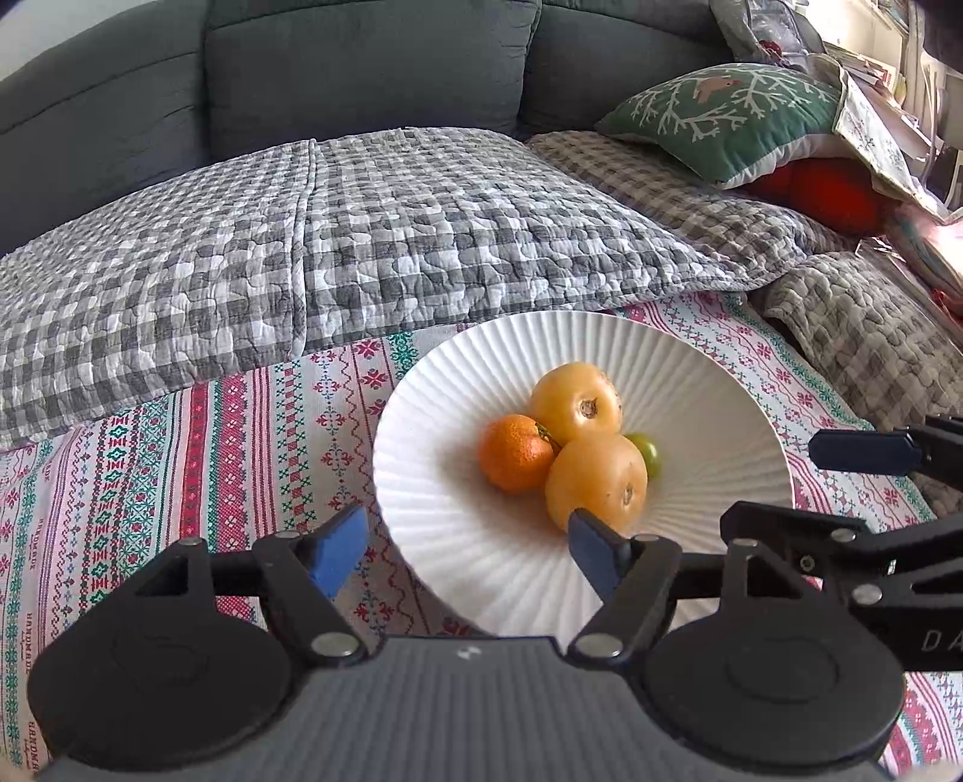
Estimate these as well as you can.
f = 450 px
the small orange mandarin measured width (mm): 36
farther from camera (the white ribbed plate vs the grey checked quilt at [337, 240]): grey checked quilt
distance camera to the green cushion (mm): 387
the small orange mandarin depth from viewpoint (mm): 203
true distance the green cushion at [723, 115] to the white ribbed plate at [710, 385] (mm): 406
